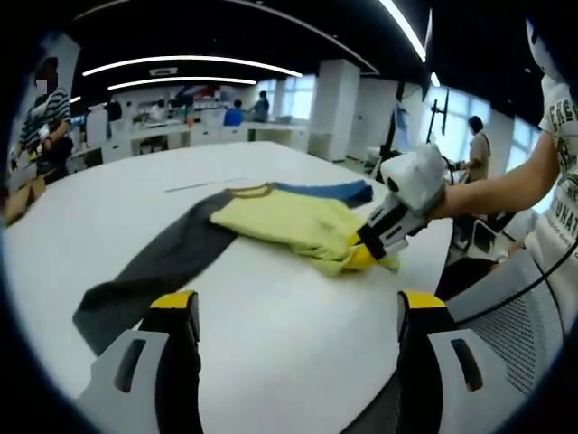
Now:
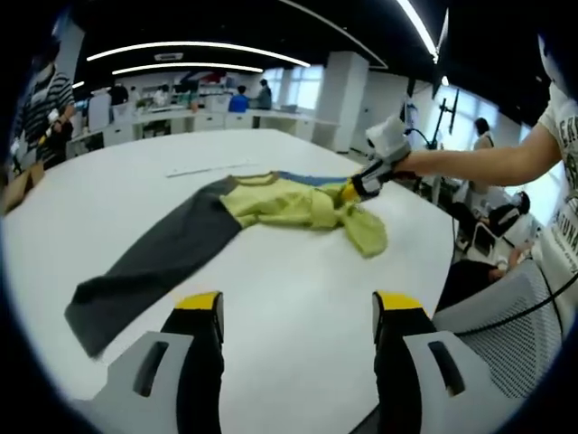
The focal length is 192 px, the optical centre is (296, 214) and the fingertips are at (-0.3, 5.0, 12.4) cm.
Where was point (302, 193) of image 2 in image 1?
[298, 204]
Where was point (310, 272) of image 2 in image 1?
[305, 278]
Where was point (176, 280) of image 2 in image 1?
[177, 285]
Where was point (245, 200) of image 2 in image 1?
[241, 211]
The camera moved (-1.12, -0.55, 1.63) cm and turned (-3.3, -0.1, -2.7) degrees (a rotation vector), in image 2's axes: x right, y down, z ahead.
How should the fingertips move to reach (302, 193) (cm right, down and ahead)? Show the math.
In image 1: (298, 204)
Lens distortion: small
Corrected for the turn = (298, 204) rotated by (3.3, 0.1, 2.7) degrees = (299, 193)
Parallax in x = 299 - 302 = -3 px, too small to triangulate
Depth: about 35.8 cm
Right of the camera = (x - centre x) * depth / focal length = (302 - 296) * 35.8 / 192 = 1.1 cm
Down from the camera = (y - centre y) * depth / focal length = (193 - 214) * 35.8 / 192 = -3.9 cm
From the fingertips = (right, down, depth) - fingertips = (1.1, -3.9, 35.8) - (-0.3, 5.0, 12.4) = (1.4, -8.9, 23.4) cm
Between the fingers? no
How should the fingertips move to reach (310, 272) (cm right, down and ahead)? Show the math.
In image 1: (305, 278)
Lens distortion: small
Corrected for the turn = (305, 278) rotated by (3.3, 0.1, 2.7) degrees = (302, 266)
Parallax in x = 302 - 310 = -8 px, too small to triangulate
Depth: about 25.0 cm
Right of the camera: about 1.8 cm
Down from the camera: about 7.8 cm
From the fingertips = (right, down, depth) - fingertips = (1.8, 7.8, 25.0) - (-0.3, 5.0, 12.4) = (2.1, 2.8, 12.6) cm
Between the fingers? no
